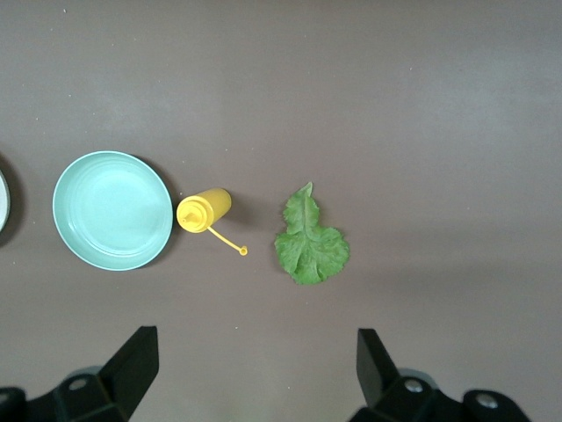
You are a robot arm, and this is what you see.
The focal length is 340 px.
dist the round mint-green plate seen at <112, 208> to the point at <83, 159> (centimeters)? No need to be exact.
9cm
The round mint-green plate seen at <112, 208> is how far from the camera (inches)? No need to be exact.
22in
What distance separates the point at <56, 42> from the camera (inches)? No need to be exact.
21in
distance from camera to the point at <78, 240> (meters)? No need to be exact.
0.57m
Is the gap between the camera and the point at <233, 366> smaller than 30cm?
nope
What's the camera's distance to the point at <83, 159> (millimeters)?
537mm
